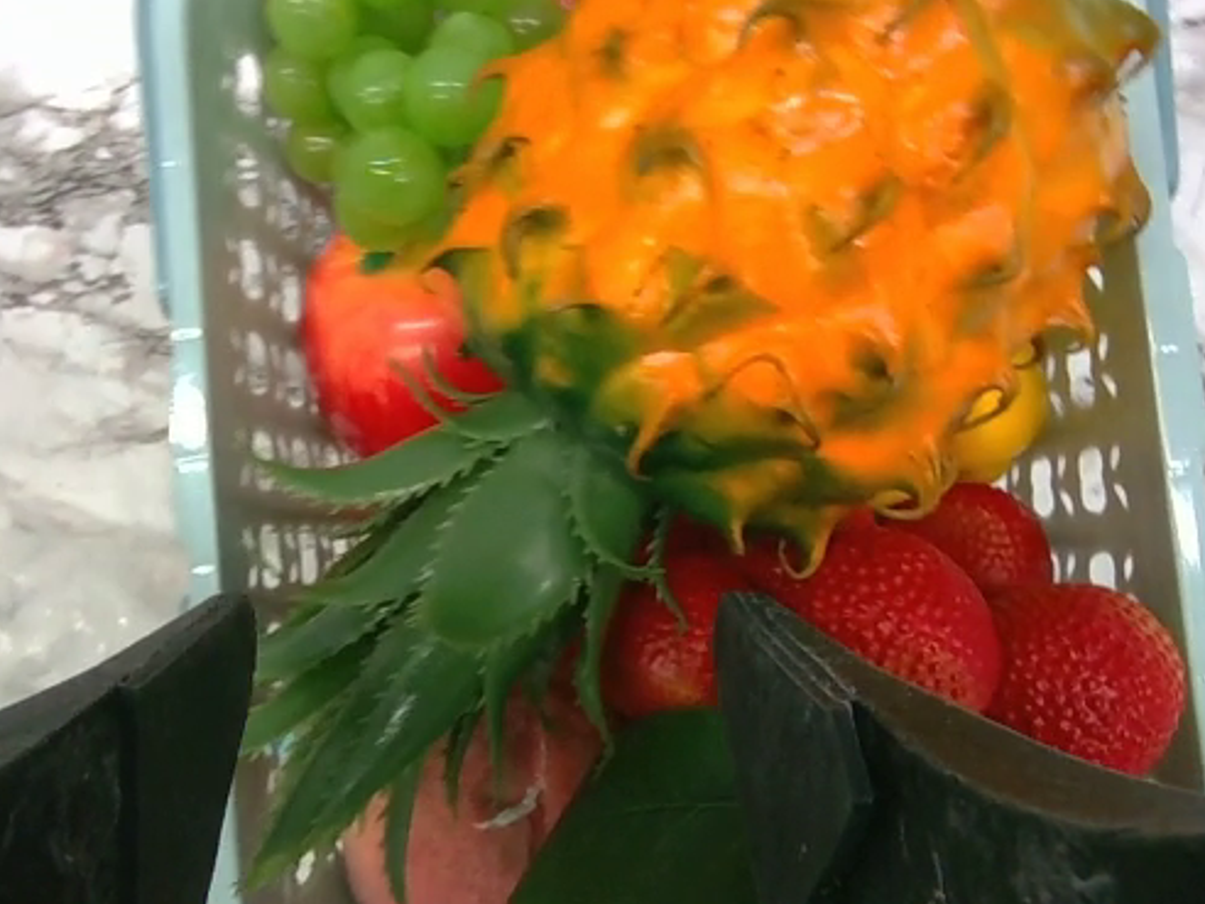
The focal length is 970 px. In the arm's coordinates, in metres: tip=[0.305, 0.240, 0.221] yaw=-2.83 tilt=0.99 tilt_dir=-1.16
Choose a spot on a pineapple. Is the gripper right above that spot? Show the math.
Pineapple: pixel (807, 172)
Spot straight below the gripper: (482, 612)
Error right in the image: about 0.046 m
Error up in the image: about 0.055 m
Image right, in the arm's axes = (cos(yaw), sin(yaw)) = (cos(-2.83), sin(-2.83)) = (-0.952, -0.307)
Image up, in the arm's axes = (-sin(yaw), cos(yaw)) = (0.307, -0.952)
Move = error right * image right + error up * image up = 0.046 * (-0.952, -0.307) + 0.055 * (0.307, -0.952) = (-0.027, -0.066) m
New position = tip + move = (0.305, 0.240) + (-0.027, -0.066) = (0.278, 0.174) m
Length of the move = sqrt((-0.027)^2 + (-0.066)^2) = 0.071 m
Lined up (within 0.02 m)? 0.071 >= 0.02, so no
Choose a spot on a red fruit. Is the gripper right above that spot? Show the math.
Red fruit: pixel (1091, 662)
Spot straight below the gripper: (482, 612)
Error right in the image: about 0.098 m
Error up in the image: about -0.009 m
Image right, in the arm's axes = (cos(yaw), sin(yaw)) = (cos(-2.83), sin(-2.83)) = (-0.952, -0.307)
Image up, in the arm's axes = (-sin(yaw), cos(yaw)) = (0.307, -0.952)
Move = error right * image right + error up * image up = 0.098 * (-0.952, -0.307) + (-0.009) * (0.307, -0.952) = (-0.096, -0.022) m
New position = tip + move = (0.305, 0.240) + (-0.096, -0.022) = (0.209, 0.218) m
Length of the move = sqrt((-0.096)^2 + (-0.022)^2) = 0.098 m
Lined up (within 0.02 m)? 0.098 >= 0.02, so no
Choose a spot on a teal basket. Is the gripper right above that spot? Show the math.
Teal basket: pixel (1118, 491)
Spot straight below the gripper: (482, 612)
Error right in the image: about 0.119 m
Error up in the image: about 0.023 m
Image right, in the arm's axes = (cos(yaw), sin(yaw)) = (cos(-2.83), sin(-2.83)) = (-0.952, -0.307)
Image up, in the arm's axes = (-sin(yaw), cos(yaw)) = (0.307, -0.952)
Move = error right * image right + error up * image up = 0.119 * (-0.952, -0.307) + 0.023 * (0.307, -0.952) = (-0.106, -0.058) m
New position = tip + move = (0.305, 0.240) + (-0.106, -0.058) = (0.199, 0.182) m
Length of the move = sqrt((-0.106)^2 + (-0.058)^2) = 0.121 m
Lined up (within 0.02 m)? 0.121 >= 0.02, so no
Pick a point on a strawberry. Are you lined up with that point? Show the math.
Strawberry: pixel (988, 532)
Spot straight below the gripper: (482, 612)
Error right in the image: about 0.097 m
Error up in the image: about 0.015 m
Image right, in the arm's axes = (cos(yaw), sin(yaw)) = (cos(-2.83), sin(-2.83)) = (-0.952, -0.307)
Image up, in the arm's axes = (-sin(yaw), cos(yaw)) = (0.307, -0.952)
Move = error right * image right + error up * image up = 0.097 * (-0.952, -0.307) + 0.015 * (0.307, -0.952) = (-0.088, -0.044) m
New position = tip + move = (0.305, 0.240) + (-0.088, -0.044) = (0.217, 0.196) m
Length of the move = sqrt((-0.088)^2 + (-0.044)^2) = 0.098 m
Lined up (within 0.02 m)? 0.098 >= 0.02, so no
